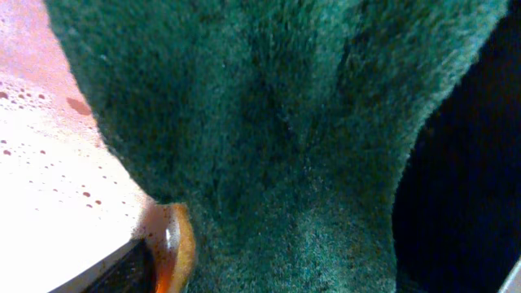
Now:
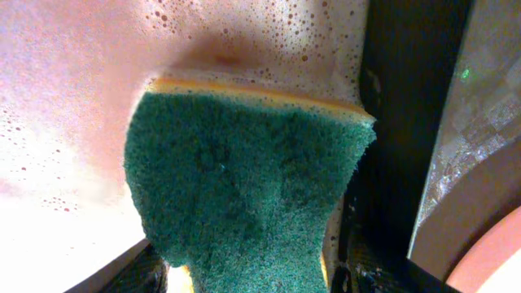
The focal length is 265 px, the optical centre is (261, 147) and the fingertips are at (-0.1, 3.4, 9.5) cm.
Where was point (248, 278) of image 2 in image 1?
[275, 226]
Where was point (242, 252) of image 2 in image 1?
[268, 184]
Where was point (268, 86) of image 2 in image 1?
out of view
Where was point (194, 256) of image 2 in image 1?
[190, 183]
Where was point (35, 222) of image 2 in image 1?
out of view
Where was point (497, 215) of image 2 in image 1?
out of view
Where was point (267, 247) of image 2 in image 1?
[303, 179]
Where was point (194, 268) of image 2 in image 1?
[191, 208]
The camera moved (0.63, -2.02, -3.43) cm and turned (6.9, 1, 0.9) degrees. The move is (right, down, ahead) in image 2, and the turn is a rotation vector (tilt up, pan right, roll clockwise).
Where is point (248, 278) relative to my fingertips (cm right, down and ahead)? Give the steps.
Same point in image 1: (275, 226)
Lens distortion: small
Without the rotation = (275, 226) rotated by (-6.9, -1, -0.9) degrees = (272, 262)
Disparity in x = 272 - 248 = 24 px
Pixels from centre = 272 - 261 = 11 px
Depth = (focal length * move right - pixels from centre * move ahead) / disparity = (265 * 0.63 - 11 * (-3.43)) / 24 = (166.95 - (-37.73)) / 24 = 204.68 / 24 = 8.5 cm
Right of the camera = (x - centre x) * depth / focal length = (248 - 261) * 8.5 / 265 = -0.4 cm
Down from the camera = (y - centre y) * depth / focal length = (278 - 147) * 8.5 / 265 = 4.2 cm
Offset = (right, down, depth) - fingertips = (-0.4, 4.2, 8.5) - (-0.1, 3.4, 9.5) = (-0.3, 0.8, -1.0) cm
Between the fingers? yes
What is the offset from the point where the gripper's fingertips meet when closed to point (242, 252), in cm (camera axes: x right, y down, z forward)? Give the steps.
Same point in image 1: (268, 184)
Lens distortion: small
Without the rotation = (268, 184) rotated by (-6.9, -1, -0.9) degrees = (264, 217)
Disparity in y = 217 - 252 = -35 px
Pixels from centre = 217 - 147 = 70 px
Depth = (focal length * move down - pixels from centre * move ahead) / disparity = (265 * (-2.02) - 70 * (-3.43)) / (-35) = (-535.3 - (-240.1)) / (-35) = -295.2 / (-35) = 8.4 cm
Right of the camera = (x - centre x) * depth / focal length = (242 - 261) * 8.4 / 265 = -0.6 cm
Down from the camera = (y - centre y) * depth / focal length = (252 - 147) * 8.4 / 265 = 3.3 cm
Offset = (right, down, depth) - fingertips = (-0.6, 3.3, 8.4) - (-0.1, 3.4, 9.5) = (-0.5, -0.1, -1.1) cm
Between the fingers? yes
